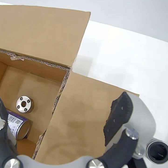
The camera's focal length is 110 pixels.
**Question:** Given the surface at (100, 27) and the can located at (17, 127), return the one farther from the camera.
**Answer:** the surface at (100, 27)

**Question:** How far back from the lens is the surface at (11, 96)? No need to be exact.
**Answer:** 37 centimeters

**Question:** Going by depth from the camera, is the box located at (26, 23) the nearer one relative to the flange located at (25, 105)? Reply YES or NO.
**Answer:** YES

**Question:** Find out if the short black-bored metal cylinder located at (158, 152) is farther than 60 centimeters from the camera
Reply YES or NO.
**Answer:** NO

